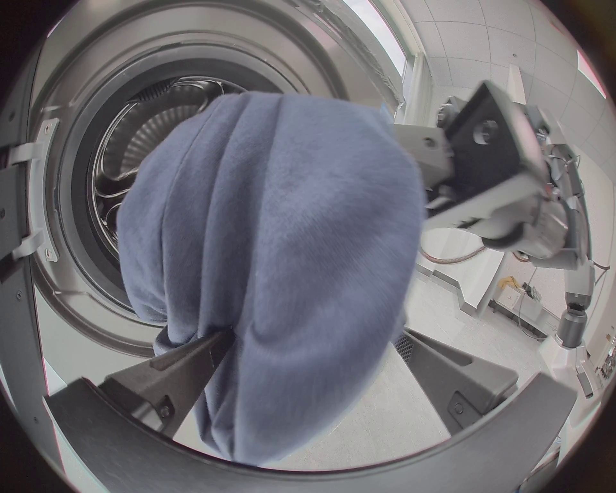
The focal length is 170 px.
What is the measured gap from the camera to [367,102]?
0.211 metres

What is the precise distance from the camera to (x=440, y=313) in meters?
1.041

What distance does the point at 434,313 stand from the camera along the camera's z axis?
101.7 cm

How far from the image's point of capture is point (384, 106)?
0.771ft

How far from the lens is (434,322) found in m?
0.888

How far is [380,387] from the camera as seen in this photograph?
42.5cm

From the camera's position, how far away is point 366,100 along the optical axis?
208mm

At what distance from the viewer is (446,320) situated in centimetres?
94.5

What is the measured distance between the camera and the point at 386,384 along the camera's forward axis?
43.6 centimetres
